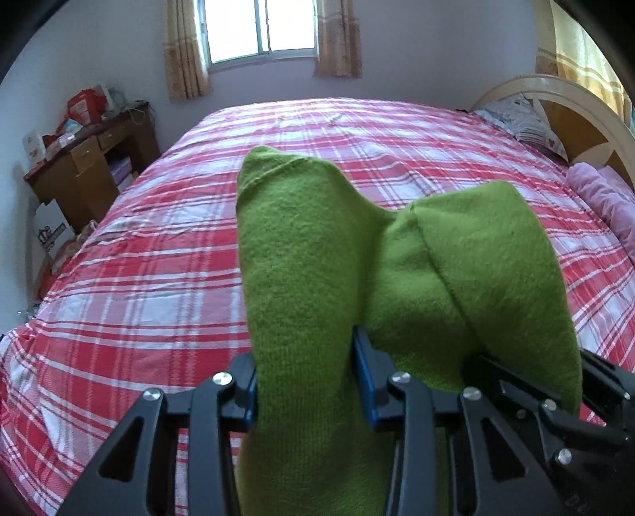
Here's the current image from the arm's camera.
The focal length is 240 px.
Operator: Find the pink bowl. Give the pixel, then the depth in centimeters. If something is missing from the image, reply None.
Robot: None
Operator: Depth estimate for the spot at pixel (215, 76), please.
Robot: Roughly 135.8 cm from the viewpoint.
Operator: Where along the depth axis is the plaid bed at (159, 278), counting from the camera? If something is missing from the image, reply None.
Robot: Close to 22.0 cm.
